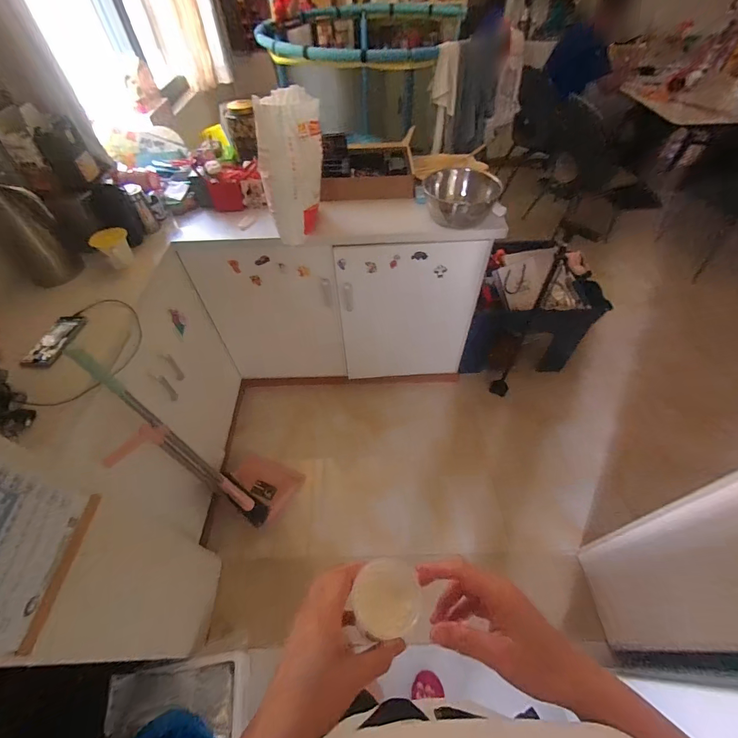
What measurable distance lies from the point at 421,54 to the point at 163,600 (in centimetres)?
225.7

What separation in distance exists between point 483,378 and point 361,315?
0.81 metres

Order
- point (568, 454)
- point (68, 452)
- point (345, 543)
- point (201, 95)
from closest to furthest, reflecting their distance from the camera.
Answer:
1. point (68, 452)
2. point (345, 543)
3. point (568, 454)
4. point (201, 95)

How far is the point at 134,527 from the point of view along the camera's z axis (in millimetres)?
1005

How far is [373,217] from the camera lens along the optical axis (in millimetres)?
1213

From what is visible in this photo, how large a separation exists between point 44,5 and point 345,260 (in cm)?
151.2

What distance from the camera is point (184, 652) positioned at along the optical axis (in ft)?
3.65

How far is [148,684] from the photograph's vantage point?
3.270 feet

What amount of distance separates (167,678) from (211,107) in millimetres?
2705

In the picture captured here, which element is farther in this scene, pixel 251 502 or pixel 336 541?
pixel 336 541

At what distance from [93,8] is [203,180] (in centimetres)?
109.4

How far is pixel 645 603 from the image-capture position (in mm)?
1080

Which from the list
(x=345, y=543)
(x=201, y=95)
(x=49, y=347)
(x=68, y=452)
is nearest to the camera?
(x=68, y=452)

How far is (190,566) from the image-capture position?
1.18 meters

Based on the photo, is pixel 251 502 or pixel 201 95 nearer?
pixel 251 502

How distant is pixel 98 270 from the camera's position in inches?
40.95

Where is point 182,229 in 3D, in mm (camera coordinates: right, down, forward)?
(-639, -479, 1206)

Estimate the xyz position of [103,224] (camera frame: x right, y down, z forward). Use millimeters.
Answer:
(-792, -431, 1046)

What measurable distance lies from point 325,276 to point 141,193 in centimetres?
62.1

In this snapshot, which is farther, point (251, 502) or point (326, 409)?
point (326, 409)

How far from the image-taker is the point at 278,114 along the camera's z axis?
863 mm

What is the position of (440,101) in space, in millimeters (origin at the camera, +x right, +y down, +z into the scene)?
(326, -1211, 1589)

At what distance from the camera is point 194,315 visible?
1326 millimetres
